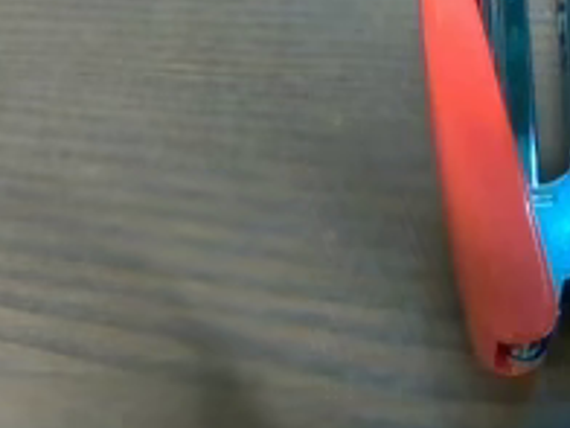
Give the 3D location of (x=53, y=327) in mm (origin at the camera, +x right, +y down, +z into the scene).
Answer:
(-51, 25, 213)

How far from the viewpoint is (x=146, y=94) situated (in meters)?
0.24

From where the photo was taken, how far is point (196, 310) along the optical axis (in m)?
0.21

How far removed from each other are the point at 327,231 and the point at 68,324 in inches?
2.39

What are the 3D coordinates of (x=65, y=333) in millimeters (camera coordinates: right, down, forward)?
(-48, 26, 212)

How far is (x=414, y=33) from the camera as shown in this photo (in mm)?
234

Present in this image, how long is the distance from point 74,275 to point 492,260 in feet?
0.31

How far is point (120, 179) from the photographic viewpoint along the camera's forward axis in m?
0.23

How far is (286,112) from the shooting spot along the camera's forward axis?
0.23m

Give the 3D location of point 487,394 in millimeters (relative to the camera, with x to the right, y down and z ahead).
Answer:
(40, 36, 191)

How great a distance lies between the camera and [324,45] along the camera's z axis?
23.7 centimetres

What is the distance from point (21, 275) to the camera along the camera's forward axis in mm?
220

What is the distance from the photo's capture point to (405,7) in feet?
0.78

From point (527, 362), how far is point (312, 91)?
8.4 centimetres

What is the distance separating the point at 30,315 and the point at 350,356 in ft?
0.24

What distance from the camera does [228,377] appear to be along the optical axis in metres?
0.20
